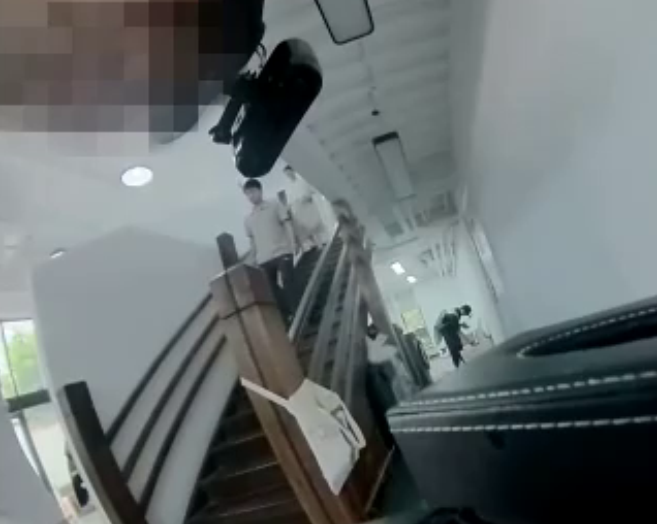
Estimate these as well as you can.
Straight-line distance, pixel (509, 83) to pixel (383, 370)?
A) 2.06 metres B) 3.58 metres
A
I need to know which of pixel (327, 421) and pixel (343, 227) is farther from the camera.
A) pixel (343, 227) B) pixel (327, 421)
A
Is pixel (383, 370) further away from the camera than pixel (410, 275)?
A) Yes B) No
B
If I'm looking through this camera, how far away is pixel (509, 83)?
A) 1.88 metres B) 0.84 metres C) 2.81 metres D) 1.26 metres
D
